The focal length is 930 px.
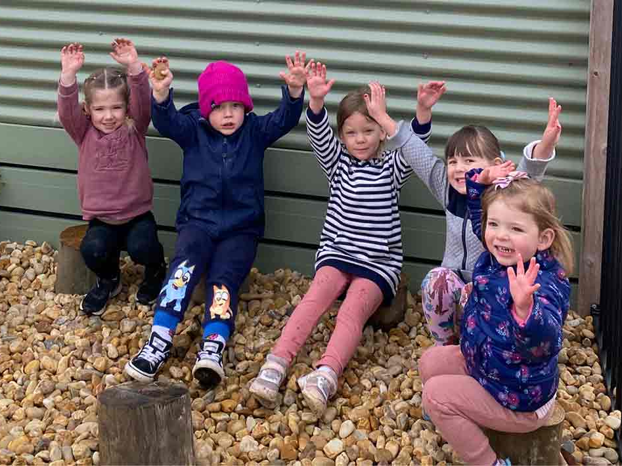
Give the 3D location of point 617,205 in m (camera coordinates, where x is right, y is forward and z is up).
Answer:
(1.39, 4.21, 0.12)

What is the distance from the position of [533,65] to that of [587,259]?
106 centimetres

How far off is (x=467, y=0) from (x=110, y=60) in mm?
2128

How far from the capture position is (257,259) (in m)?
5.49

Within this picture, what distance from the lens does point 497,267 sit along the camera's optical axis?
3.49m

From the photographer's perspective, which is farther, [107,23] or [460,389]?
[107,23]

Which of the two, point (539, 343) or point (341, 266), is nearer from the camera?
point (539, 343)

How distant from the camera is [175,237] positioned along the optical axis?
560cm

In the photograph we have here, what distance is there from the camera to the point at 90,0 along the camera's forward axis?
5.45 metres

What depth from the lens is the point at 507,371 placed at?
338 cm

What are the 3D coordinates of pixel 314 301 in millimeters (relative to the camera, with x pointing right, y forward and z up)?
(16, 4520, -334)

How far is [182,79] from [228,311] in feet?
5.09

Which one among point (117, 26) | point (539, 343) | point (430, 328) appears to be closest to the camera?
point (539, 343)

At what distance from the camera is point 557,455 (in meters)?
3.58

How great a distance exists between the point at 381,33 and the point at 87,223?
2148 mm

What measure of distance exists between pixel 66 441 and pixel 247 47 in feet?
7.95

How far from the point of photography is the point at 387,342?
189 inches

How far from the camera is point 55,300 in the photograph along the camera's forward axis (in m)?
5.29

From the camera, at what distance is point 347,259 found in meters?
4.70

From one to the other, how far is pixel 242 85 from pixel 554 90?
5.35 ft

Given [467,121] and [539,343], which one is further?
[467,121]

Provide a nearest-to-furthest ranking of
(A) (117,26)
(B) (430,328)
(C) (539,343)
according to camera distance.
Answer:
(C) (539,343)
(B) (430,328)
(A) (117,26)

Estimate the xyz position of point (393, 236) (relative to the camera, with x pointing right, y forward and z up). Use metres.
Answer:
(0.42, 4.76, -0.02)
